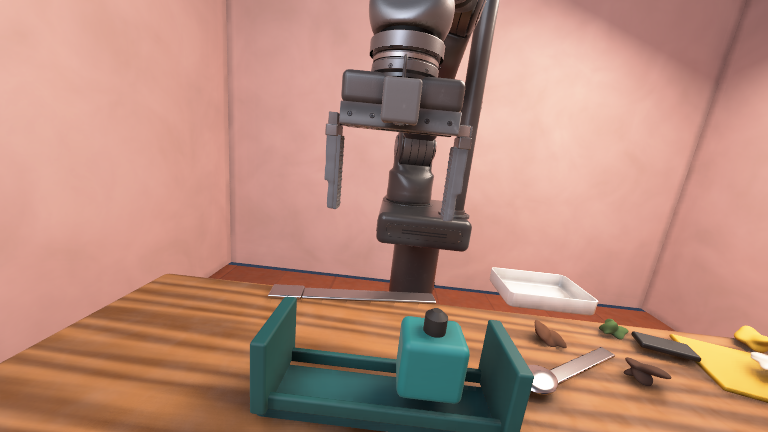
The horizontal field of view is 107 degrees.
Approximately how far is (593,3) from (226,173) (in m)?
2.641

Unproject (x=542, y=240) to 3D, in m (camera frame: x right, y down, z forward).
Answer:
(1.171, 0.181, 2.124)

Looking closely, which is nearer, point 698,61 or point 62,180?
point 62,180

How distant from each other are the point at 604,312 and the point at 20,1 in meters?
3.263

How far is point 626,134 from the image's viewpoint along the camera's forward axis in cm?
193.7

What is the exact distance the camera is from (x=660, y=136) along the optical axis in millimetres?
1932

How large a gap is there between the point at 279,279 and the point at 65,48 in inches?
60.14

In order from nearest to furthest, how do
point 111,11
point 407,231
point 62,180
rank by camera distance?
point 407,231 < point 62,180 < point 111,11

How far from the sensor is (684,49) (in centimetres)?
181.2

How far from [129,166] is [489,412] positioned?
166.5 cm

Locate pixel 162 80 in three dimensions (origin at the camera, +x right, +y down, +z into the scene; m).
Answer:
(-1.100, -0.673, 1.429)

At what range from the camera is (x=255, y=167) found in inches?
82.09

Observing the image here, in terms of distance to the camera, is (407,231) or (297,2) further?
(297,2)

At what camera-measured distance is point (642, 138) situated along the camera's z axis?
1939mm

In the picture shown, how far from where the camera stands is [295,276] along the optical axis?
2.133 meters

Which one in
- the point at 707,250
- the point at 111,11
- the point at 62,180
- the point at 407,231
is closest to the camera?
the point at 407,231

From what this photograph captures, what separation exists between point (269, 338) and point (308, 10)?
2159 mm

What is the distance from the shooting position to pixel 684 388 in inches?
16.16

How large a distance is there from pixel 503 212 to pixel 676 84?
133.3 cm

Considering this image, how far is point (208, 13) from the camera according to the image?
5.583 feet

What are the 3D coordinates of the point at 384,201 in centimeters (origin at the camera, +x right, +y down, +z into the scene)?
(0.2, -4.8, 95.3)

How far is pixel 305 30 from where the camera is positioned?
187.1 cm
